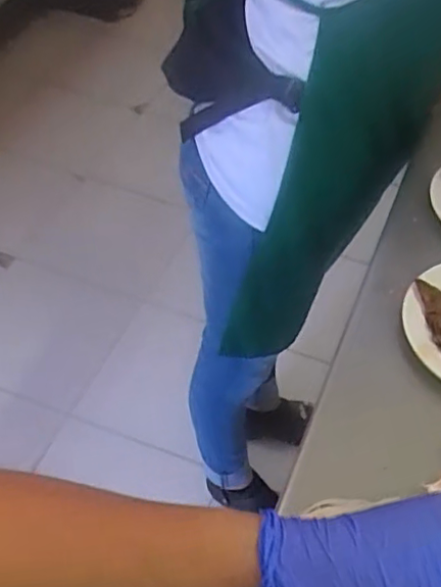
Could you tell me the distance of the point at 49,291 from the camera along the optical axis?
1.787m

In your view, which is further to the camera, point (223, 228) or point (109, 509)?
point (223, 228)

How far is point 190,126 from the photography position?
0.778 m

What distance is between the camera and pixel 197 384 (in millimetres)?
1110

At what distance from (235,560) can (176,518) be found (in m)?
0.037

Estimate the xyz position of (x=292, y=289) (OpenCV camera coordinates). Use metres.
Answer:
(0.099, -0.003, 0.885)

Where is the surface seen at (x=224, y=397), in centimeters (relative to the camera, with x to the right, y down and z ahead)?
(0.6, 17.9, 107.4)

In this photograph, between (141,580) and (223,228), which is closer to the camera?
(141,580)

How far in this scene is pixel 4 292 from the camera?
1.733 meters

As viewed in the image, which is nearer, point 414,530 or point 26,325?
point 414,530

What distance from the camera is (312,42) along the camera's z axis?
0.679 m

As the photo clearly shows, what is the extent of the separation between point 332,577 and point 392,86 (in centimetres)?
59.8

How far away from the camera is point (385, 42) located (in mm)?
682

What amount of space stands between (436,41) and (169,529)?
1.990 feet

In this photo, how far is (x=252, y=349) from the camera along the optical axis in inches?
35.98

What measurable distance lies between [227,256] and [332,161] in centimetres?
18.3

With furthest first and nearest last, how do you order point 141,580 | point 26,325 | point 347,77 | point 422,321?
1. point 26,325
2. point 347,77
3. point 422,321
4. point 141,580

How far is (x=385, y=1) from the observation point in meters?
0.646

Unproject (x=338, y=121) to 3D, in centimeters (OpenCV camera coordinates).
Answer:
(13.4, -19.0, 75.3)

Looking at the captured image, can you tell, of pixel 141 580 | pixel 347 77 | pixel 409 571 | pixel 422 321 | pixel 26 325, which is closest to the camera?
pixel 409 571

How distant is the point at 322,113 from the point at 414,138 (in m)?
0.131

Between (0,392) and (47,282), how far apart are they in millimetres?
368

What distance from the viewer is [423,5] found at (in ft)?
2.164
